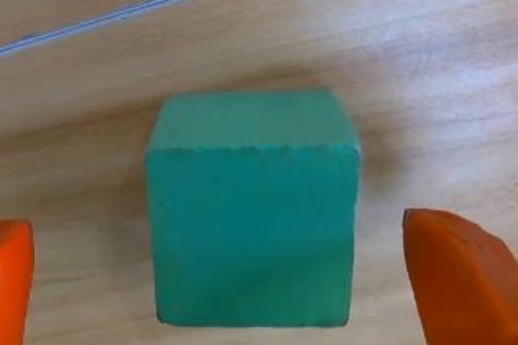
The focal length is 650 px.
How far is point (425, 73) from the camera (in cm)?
15.2
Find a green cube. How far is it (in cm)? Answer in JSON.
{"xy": [252, 171], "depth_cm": 12.3}
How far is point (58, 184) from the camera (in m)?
0.172
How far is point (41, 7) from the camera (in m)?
0.153
